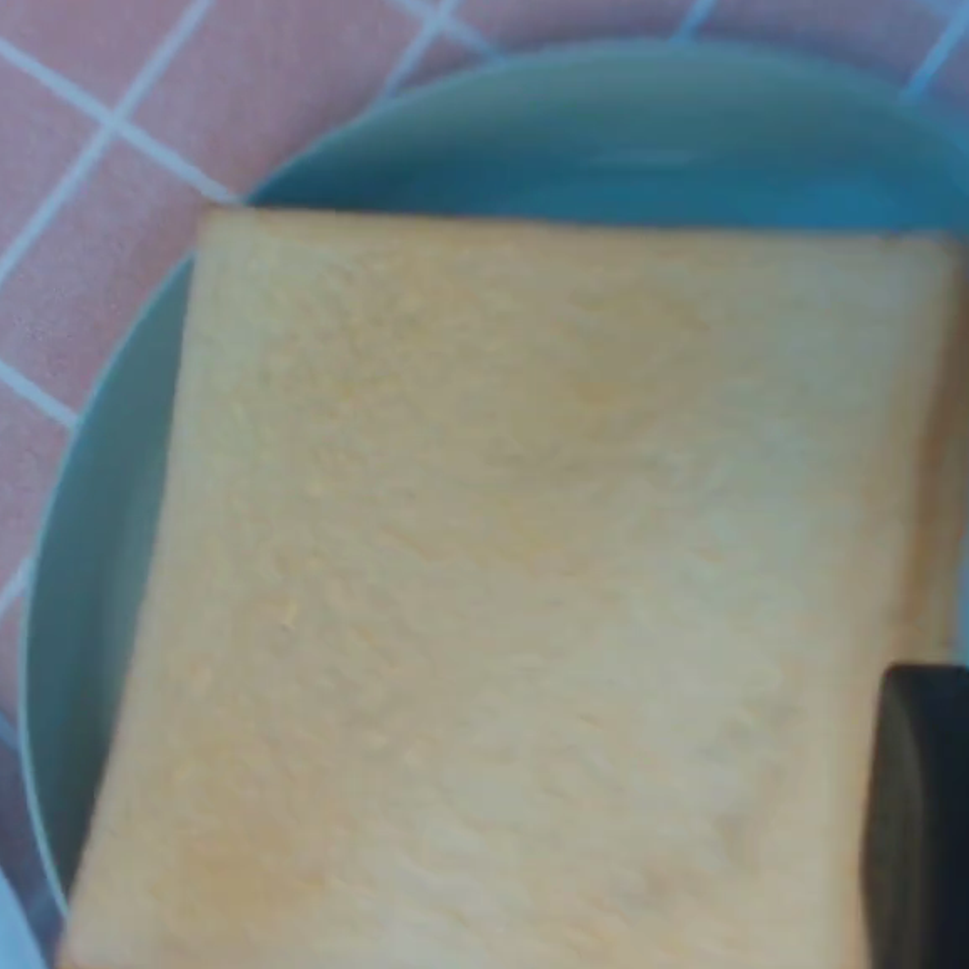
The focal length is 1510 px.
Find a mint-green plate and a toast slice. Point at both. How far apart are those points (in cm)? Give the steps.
Mint-green plate: at (631, 133), depth ≈ 28.0 cm
Toast slice: at (557, 560), depth ≈ 22.1 cm
Gap across the image ≈ 7.4 cm
Depth gap = 28.0 − 22.1 = 5.9 cm
Total distance = √(gap across the image² + depth gap²) = √(7.4² + 5.9²) = 9.5 cm
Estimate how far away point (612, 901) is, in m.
0.207
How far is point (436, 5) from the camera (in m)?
0.305
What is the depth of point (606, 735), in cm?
21.3
